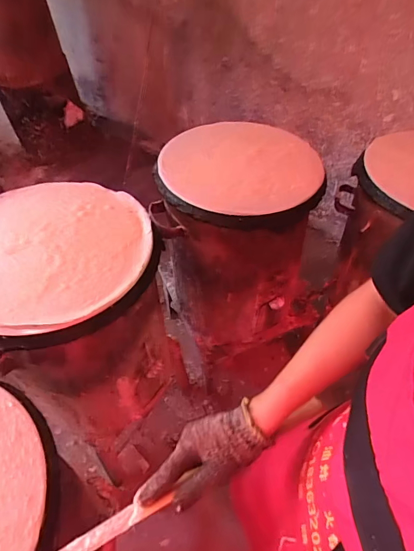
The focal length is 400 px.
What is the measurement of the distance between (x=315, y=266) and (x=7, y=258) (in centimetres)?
126.6

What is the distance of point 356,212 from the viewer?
101.1 cm

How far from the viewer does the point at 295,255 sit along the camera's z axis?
39.71 inches

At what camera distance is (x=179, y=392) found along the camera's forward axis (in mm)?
1394

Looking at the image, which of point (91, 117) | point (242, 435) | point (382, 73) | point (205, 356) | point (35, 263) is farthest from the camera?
point (91, 117)

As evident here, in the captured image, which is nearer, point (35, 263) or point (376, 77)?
point (35, 263)

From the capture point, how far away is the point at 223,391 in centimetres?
141.6

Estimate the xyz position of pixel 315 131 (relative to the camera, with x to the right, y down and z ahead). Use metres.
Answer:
(0.460, -0.608, 1.666)

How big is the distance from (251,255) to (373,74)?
3.428 ft

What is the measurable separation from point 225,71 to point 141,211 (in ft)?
4.206

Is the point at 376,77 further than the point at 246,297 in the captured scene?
Yes

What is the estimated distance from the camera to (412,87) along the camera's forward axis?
1359 millimetres

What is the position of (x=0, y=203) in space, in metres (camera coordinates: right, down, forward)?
(-0.417, -0.145, 0.827)

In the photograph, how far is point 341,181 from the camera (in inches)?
69.98

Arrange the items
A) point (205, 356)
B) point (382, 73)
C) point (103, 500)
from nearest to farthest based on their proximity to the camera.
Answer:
point (103, 500)
point (205, 356)
point (382, 73)

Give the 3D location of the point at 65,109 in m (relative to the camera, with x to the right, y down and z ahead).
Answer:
(-0.722, -0.848, 2.070)

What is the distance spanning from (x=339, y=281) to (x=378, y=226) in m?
0.228

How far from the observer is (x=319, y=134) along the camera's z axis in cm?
166.5

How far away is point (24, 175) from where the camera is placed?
234.3cm

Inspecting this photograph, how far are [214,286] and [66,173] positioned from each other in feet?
6.062

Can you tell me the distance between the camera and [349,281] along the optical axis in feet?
3.595

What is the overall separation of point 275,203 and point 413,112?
90.5 cm

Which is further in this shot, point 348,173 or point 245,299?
point 348,173
